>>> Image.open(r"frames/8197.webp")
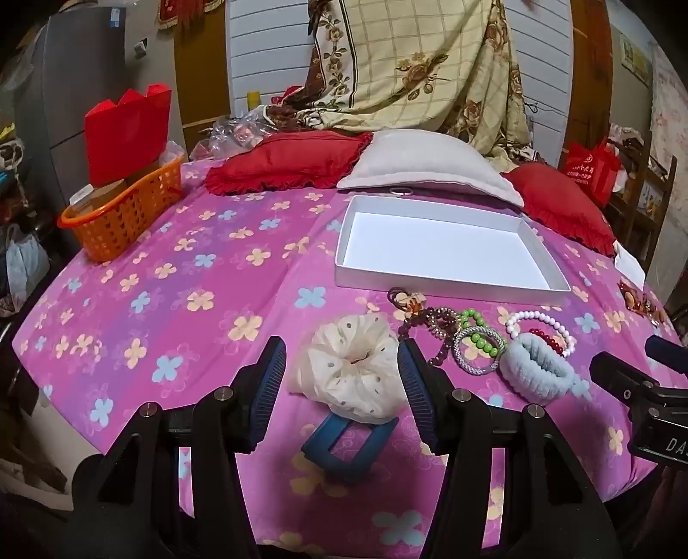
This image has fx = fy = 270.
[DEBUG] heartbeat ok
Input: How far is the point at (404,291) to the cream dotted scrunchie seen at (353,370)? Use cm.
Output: 14 centimetres.
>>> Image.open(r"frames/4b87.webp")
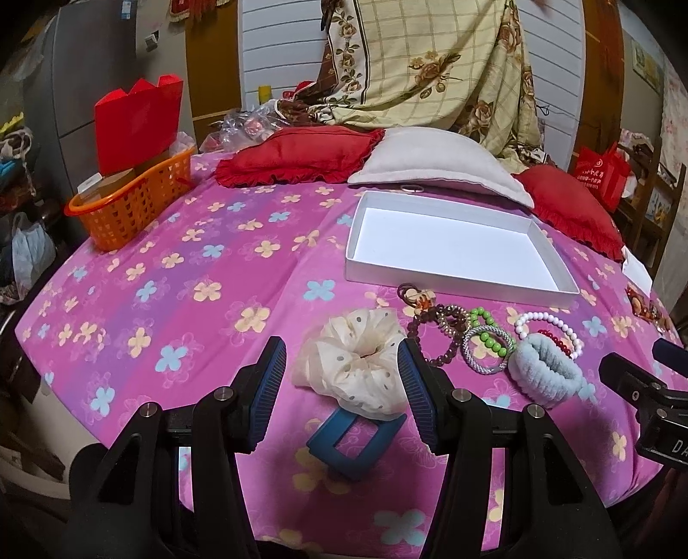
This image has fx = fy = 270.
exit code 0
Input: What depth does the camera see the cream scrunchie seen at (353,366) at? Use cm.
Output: 18 centimetres.
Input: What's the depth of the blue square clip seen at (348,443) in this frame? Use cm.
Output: 18 centimetres.
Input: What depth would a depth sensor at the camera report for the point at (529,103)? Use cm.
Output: 70 centimetres.
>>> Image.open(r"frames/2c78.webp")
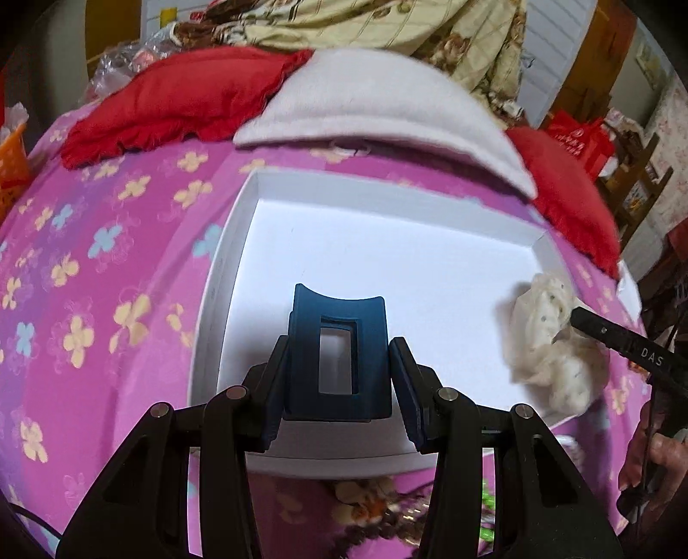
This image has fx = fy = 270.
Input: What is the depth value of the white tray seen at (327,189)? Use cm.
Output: 22 centimetres.
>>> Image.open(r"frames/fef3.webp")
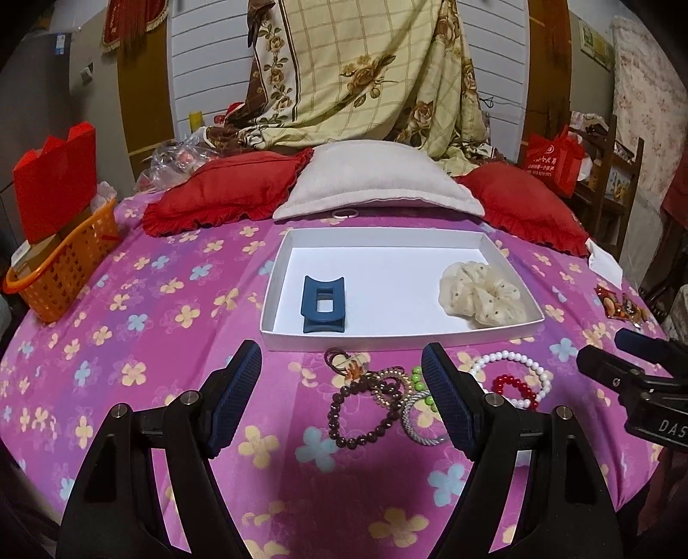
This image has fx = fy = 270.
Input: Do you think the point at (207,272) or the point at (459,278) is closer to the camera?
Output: The point at (459,278).
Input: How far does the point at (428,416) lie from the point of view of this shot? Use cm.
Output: 21 centimetres.
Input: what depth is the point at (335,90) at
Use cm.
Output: 80 centimetres.
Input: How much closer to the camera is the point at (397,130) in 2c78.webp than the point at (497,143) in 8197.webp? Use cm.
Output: 65 centimetres.
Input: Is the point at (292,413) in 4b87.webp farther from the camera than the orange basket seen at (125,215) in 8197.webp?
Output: No.
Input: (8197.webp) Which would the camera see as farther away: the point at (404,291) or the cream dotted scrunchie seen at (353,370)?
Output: The point at (404,291).
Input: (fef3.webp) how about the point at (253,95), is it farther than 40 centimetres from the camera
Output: Yes.
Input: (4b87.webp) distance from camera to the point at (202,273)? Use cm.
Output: 33 centimetres.
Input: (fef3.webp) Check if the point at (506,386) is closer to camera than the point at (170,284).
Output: Yes.
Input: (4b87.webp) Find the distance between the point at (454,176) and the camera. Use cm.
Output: 48 centimetres.
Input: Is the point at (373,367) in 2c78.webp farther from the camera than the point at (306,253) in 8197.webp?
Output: No.
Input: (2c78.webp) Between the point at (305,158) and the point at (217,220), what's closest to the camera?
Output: The point at (217,220).
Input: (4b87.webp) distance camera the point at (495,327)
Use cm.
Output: 24 centimetres.
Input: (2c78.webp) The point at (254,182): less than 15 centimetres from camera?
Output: No.
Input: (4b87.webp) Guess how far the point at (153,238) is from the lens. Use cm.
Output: 40 centimetres.
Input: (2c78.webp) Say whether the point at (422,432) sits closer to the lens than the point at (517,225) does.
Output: Yes.
